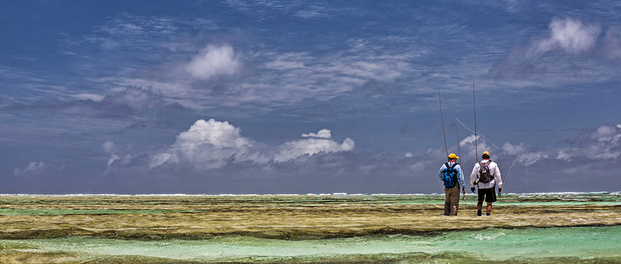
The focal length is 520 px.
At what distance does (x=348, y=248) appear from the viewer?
10349 mm

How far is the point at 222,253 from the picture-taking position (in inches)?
395

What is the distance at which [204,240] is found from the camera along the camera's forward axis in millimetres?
12122

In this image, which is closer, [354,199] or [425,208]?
[425,208]

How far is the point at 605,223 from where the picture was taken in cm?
1367

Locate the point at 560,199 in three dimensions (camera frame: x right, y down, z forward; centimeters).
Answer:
(2214, 602, 4597)

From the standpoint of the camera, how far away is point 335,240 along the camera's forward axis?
38.1ft

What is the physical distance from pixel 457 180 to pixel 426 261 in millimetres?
9295

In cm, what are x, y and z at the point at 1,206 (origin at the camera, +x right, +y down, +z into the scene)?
(-2234, 544, 3749)

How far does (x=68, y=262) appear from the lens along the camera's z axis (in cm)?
906

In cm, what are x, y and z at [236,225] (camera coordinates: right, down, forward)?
(-209, 264, 1453)

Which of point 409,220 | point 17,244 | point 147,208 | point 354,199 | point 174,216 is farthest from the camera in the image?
point 354,199

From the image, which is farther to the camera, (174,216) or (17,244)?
(174,216)

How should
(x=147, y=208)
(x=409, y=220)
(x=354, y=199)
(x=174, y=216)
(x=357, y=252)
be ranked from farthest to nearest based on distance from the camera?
1. (x=354, y=199)
2. (x=147, y=208)
3. (x=174, y=216)
4. (x=409, y=220)
5. (x=357, y=252)

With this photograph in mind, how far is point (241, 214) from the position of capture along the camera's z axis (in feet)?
69.7

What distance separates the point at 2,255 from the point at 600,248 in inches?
436

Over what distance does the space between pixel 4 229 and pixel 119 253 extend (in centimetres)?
625

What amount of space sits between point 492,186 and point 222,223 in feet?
28.0

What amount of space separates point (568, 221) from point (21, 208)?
3378 cm

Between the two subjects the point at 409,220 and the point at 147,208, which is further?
the point at 147,208

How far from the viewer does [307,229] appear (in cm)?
1356

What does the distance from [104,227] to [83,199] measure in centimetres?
6153

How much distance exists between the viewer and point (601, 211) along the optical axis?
19236mm
